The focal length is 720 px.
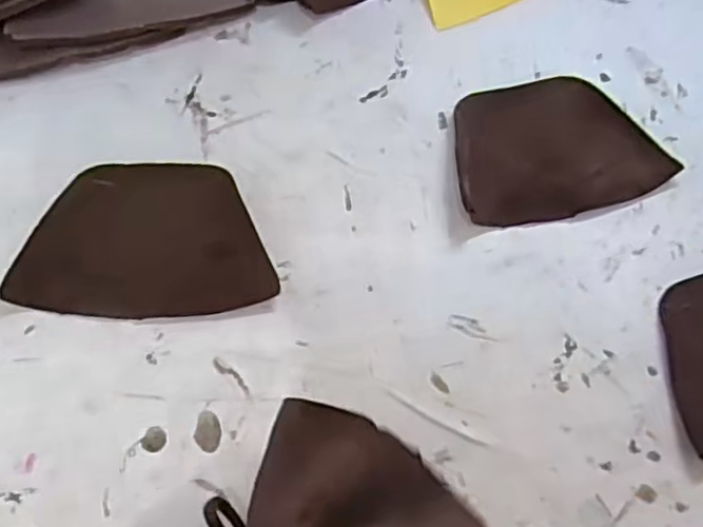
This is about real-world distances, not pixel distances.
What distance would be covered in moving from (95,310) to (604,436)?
8.38 inches

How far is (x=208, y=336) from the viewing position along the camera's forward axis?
11.84 inches

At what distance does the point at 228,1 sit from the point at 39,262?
0.17m

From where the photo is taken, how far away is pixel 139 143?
33.6 centimetres

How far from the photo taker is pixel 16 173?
327mm

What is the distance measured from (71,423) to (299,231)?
12.2cm

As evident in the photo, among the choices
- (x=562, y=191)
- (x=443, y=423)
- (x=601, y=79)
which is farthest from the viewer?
(x=601, y=79)

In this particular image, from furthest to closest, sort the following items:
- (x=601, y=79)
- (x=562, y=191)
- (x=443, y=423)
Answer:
(x=601, y=79) > (x=562, y=191) > (x=443, y=423)

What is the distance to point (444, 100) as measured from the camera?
354 mm

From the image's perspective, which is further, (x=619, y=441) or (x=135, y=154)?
(x=135, y=154)

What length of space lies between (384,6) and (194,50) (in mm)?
103

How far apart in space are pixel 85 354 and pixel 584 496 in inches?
8.01

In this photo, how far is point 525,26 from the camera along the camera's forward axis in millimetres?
377

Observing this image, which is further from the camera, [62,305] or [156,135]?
[156,135]

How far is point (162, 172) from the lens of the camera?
1.062ft

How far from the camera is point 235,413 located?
288 millimetres

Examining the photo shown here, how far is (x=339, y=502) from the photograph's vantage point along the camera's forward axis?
22.3 cm

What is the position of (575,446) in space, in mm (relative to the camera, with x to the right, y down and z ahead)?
(88, 71, 289)

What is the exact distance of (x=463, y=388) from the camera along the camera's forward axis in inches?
11.68

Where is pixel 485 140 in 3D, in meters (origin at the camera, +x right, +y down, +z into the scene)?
(0.063, -0.058, 0.337)

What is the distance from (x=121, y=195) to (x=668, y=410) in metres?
0.25

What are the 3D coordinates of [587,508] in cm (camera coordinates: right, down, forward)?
(8.9, 9.2, 27.9)
